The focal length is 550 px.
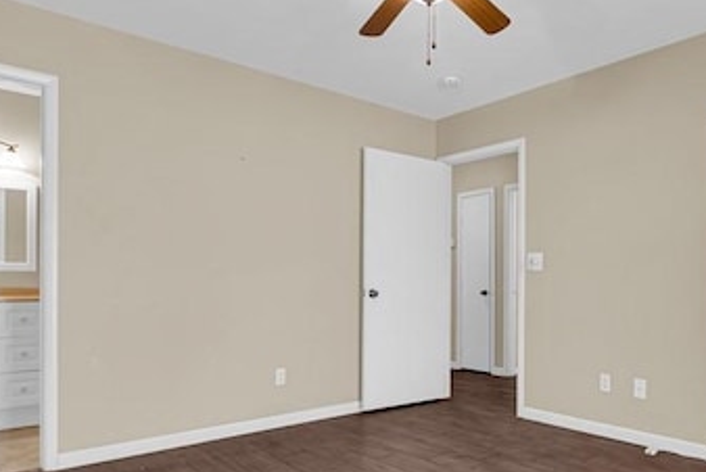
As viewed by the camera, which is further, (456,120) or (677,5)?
(456,120)

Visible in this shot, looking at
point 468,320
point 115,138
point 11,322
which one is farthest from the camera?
point 468,320

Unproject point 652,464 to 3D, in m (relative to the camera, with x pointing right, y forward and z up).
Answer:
(1.70, 2.78, -1.29)

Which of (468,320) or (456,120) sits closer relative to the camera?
(456,120)

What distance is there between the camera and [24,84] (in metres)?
3.33

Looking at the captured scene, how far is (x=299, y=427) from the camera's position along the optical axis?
3828 millimetres

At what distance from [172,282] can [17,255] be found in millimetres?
2011

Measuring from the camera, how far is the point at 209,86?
3805mm

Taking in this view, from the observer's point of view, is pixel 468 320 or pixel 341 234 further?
pixel 468 320

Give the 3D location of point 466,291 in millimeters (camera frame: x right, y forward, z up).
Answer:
(1384, 6332, -676)

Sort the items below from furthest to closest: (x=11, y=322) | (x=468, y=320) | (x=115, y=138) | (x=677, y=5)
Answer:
(x=468, y=320)
(x=11, y=322)
(x=115, y=138)
(x=677, y=5)

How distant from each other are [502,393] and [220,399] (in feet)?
8.52

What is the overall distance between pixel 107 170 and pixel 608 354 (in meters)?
3.30

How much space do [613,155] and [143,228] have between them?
3011 millimetres

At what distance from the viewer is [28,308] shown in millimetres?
4333

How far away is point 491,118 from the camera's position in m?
4.44

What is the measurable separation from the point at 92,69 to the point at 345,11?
4.87ft

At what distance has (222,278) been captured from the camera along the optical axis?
3733 millimetres

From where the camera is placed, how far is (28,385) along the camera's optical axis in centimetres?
423

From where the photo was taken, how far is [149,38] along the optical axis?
360 cm

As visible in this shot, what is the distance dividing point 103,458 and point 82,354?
1.99 ft

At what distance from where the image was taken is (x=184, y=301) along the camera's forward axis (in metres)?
3.58

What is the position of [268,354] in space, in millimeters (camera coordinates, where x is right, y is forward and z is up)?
(-566, 3863, -844)
